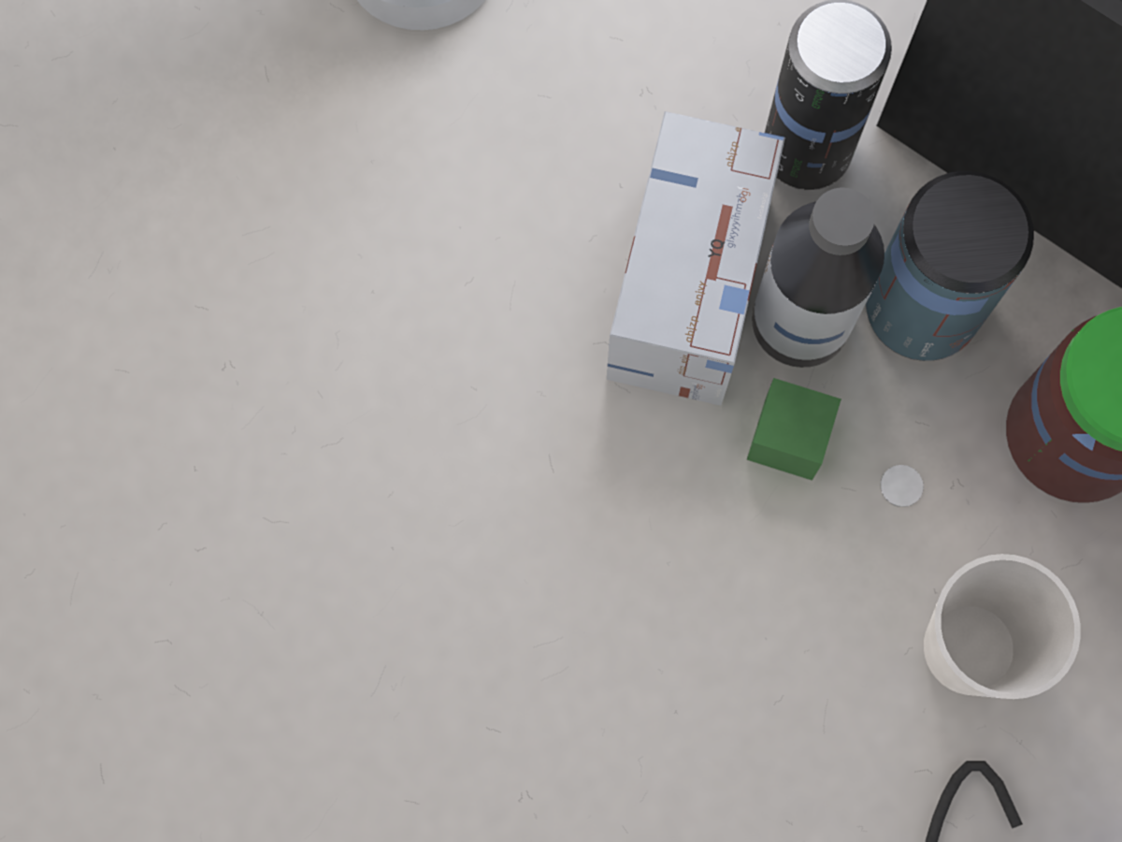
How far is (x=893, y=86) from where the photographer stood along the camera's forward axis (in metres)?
0.961

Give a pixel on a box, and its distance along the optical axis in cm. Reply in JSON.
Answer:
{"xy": [693, 258], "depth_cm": 90.4}

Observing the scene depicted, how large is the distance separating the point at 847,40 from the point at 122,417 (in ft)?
1.466

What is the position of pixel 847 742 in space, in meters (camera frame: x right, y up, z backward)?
(0.153, -0.172, -0.916)

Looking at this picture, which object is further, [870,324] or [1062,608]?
[870,324]

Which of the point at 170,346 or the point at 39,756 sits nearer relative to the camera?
the point at 39,756

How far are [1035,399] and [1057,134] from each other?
5.44 inches

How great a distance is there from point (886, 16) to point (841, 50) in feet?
0.560

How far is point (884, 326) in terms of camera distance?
953 mm

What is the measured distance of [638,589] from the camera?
3.079ft

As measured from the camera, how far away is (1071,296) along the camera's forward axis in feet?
3.224

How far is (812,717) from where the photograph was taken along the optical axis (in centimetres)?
92.0

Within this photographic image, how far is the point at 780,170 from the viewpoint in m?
0.986

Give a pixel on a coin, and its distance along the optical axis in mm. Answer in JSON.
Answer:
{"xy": [901, 486], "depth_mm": 951}

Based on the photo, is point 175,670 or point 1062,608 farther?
point 175,670

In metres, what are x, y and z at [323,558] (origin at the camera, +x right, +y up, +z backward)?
(-0.130, -0.076, -0.944)

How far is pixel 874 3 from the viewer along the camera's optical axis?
1.032m

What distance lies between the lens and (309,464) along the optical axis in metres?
0.958

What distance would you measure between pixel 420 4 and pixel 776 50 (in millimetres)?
213
